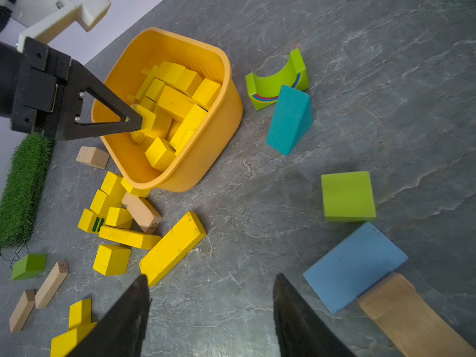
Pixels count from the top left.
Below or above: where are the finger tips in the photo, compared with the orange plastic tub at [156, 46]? below
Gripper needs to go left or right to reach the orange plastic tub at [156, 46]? left
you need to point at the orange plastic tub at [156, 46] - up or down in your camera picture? up
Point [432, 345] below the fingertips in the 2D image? yes
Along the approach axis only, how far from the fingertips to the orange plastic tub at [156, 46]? 11.3 inches
